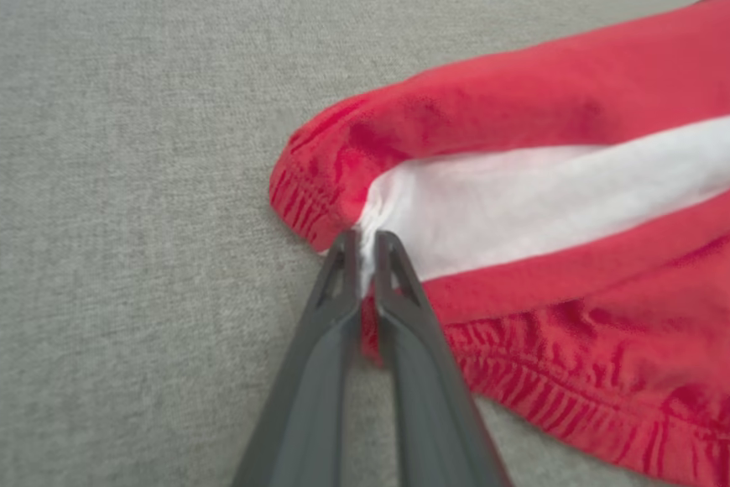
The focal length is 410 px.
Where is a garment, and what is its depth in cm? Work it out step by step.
Location: (635, 196)
Endpoints: (591, 32), (591, 452)
Size in pixels = 452 - 32 = 420 px
Physical size ≈ 11.1 cm
Depth = focal length * physical size / size in pixels = 410 * 11.1 / 420 = 10.8 cm
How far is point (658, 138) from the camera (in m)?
0.10
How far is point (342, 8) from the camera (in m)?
0.19
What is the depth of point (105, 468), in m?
0.08
